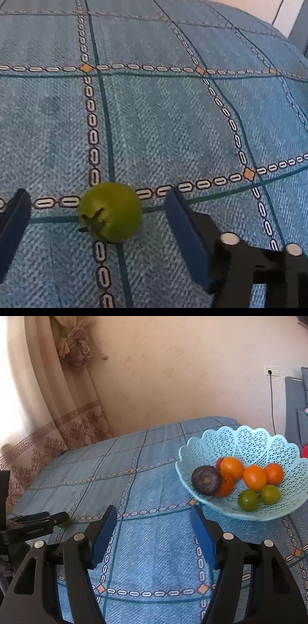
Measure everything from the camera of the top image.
Relative to the camera, the blue checked bedspread near (22, 114) sits at a depth of 158 mm.
Relative to the camera, the surface at (232, 170) sits at a depth of 189 mm.
The surface at (86, 282) is at a depth of 115 mm.
The camera sees the surface at (171, 153) at a depth of 182 mm.
As the crow flies, the surface at (40, 85) to the green tomato near (111, 212) is 130 mm.
